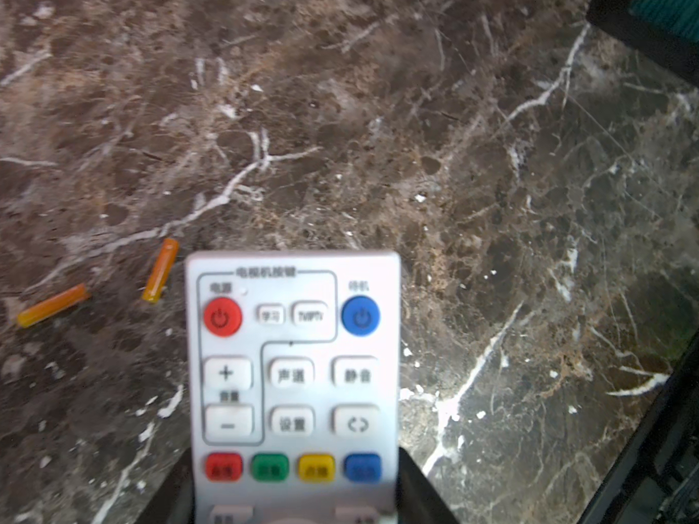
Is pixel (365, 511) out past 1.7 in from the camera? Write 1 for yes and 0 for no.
1
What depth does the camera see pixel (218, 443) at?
In camera coordinates, pixel (218, 443) has a depth of 2.9 in.
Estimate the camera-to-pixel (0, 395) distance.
Measured from the camera, pixel (0, 395) is 7.1 in away.
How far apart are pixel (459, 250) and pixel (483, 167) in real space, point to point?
The vector from pixel (459, 250) to pixel (483, 167) has a length of 3.0 in.
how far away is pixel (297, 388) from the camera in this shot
The depth of pixel (297, 388) is 3.0 in.
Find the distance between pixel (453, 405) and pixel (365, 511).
A straight line from pixel (453, 405) to pixel (365, 511) would be 7.9 in long.
